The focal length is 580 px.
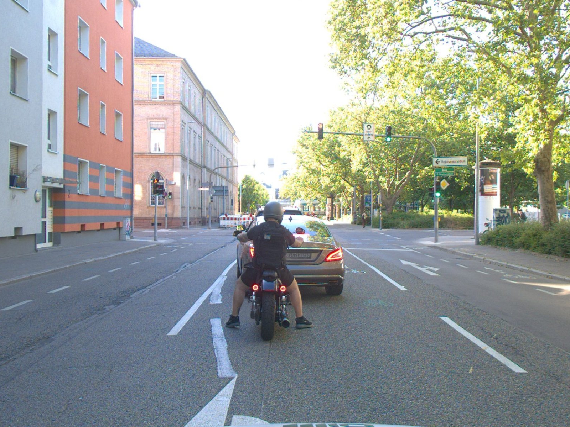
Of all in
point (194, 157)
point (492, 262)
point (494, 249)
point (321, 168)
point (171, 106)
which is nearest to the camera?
point (492, 262)

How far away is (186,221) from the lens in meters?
51.1

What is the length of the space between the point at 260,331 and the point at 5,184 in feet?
44.3

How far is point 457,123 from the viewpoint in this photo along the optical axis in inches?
2002

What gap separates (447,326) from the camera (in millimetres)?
7786

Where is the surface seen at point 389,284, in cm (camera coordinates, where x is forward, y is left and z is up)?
(1217, -223, -145)

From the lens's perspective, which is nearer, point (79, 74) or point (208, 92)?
point (79, 74)

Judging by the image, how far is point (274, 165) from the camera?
51961 millimetres

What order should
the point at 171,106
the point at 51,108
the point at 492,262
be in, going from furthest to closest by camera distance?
the point at 171,106
the point at 51,108
the point at 492,262

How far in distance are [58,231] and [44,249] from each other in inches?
65.8

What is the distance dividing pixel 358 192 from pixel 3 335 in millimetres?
73063

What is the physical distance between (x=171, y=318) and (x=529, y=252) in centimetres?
1621

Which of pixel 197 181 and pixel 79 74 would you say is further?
pixel 197 181

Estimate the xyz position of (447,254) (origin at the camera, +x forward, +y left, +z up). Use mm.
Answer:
(22308, -6346, -1519)

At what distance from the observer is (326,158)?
254 ft

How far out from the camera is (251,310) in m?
6.74

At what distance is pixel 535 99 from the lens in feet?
63.1

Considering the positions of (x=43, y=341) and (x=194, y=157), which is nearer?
(x=43, y=341)

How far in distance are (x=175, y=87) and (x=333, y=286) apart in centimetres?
4080

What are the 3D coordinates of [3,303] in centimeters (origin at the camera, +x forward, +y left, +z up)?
(1005, 486, -148)

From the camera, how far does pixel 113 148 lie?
2797cm

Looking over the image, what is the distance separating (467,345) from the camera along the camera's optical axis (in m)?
6.68

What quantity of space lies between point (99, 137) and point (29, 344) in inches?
798
